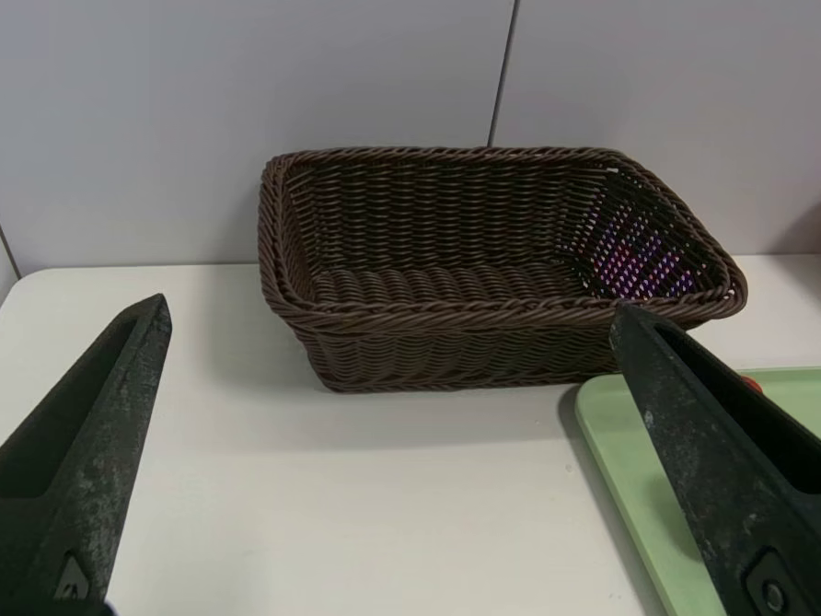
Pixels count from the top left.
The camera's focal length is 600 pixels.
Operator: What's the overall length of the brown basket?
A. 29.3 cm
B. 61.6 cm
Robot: A
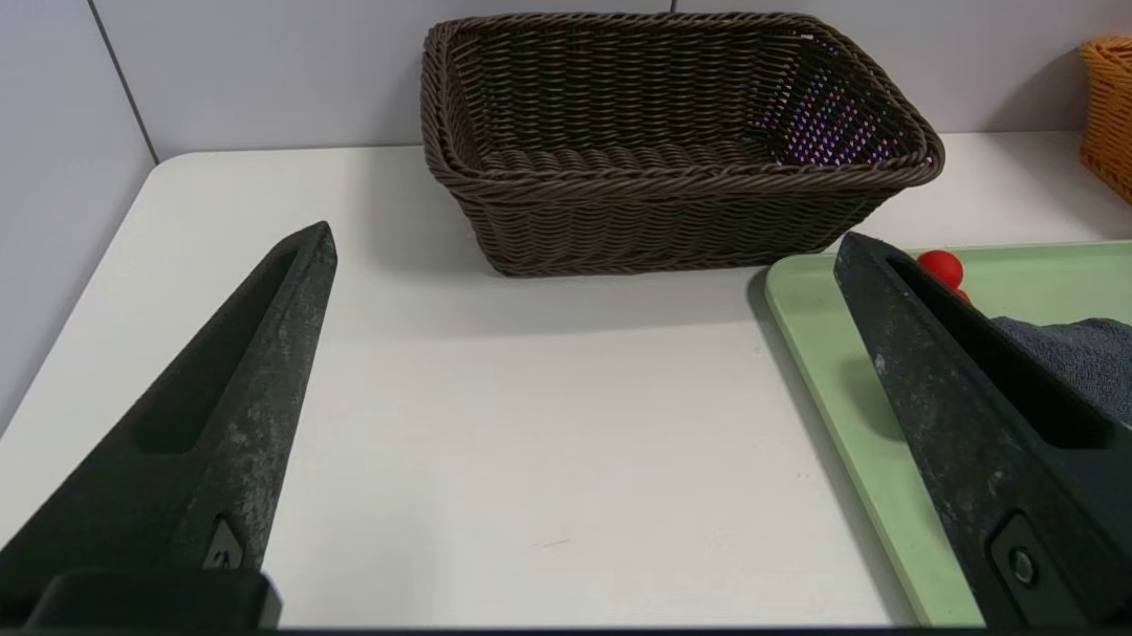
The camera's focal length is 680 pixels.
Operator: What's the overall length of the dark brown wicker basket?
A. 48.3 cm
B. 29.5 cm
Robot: B
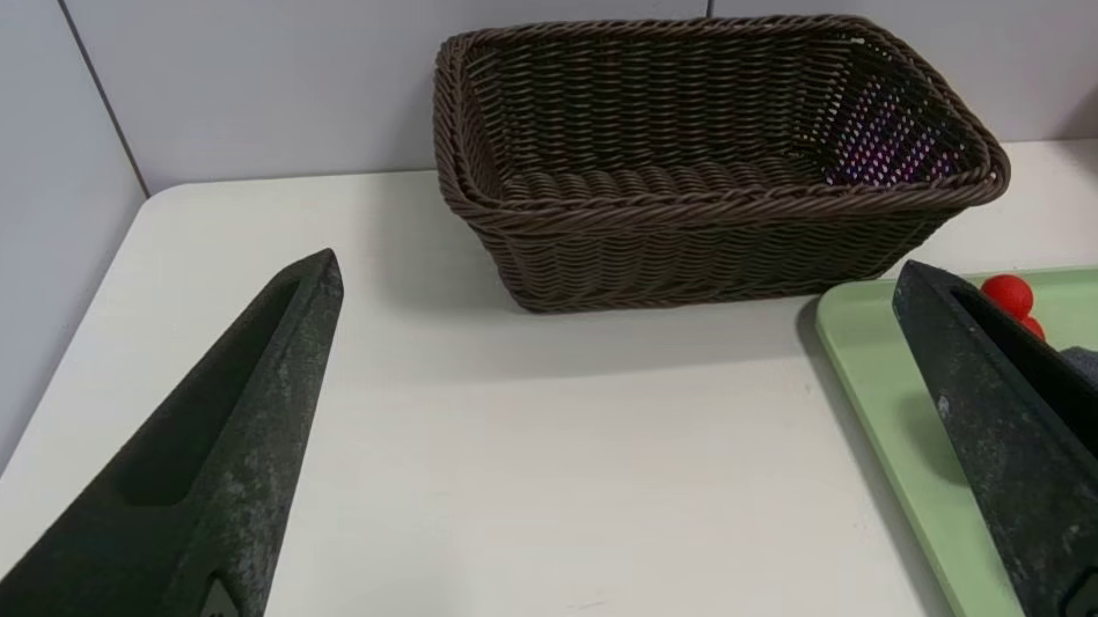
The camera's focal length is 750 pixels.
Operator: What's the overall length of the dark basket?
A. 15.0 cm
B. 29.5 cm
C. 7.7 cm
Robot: B
